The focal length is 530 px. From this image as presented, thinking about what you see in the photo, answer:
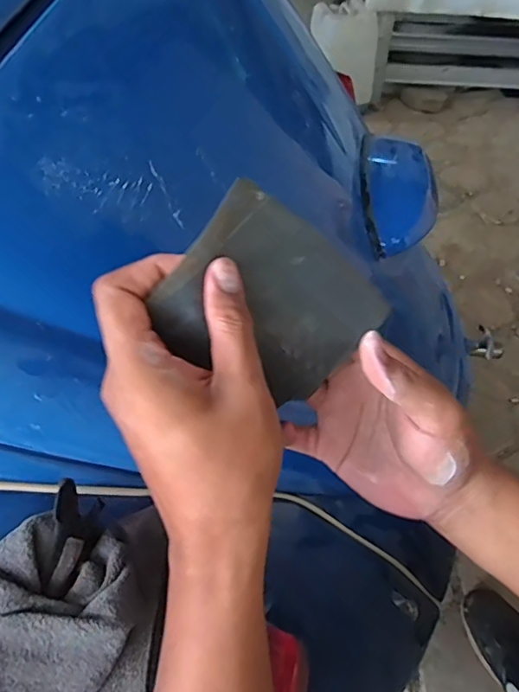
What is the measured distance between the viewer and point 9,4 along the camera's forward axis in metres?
0.34

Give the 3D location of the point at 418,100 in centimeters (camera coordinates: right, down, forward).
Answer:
(71.3, -110.1, 236.2)

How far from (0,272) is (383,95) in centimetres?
242.1

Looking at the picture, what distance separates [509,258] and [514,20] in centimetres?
113.4

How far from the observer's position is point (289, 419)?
386mm

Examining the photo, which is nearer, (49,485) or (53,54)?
(53,54)

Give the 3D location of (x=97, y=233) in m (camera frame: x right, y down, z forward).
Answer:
(-0.116, -0.080, 0.375)

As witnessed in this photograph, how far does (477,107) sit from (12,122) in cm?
253.1

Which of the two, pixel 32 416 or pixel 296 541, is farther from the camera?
pixel 296 541

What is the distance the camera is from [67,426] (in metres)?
0.39

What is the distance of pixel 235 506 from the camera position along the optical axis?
261 mm

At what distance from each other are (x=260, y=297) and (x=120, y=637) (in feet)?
0.76

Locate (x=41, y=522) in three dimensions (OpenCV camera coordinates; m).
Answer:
(-0.149, 0.121, 0.360)

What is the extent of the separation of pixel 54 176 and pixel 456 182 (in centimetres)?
187.8

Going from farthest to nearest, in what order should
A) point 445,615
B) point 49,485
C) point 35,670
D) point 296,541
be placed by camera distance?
point 445,615
point 296,541
point 49,485
point 35,670

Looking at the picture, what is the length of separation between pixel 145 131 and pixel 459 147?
2060mm

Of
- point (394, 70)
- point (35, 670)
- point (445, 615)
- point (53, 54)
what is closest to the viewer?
point (35, 670)

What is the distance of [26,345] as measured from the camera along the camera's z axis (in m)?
0.36

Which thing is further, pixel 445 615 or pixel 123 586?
pixel 445 615

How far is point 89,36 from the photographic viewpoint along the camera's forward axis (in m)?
0.37

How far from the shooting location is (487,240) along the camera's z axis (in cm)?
172.4

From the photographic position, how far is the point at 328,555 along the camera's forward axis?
56.3cm

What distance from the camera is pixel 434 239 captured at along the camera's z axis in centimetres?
170.9
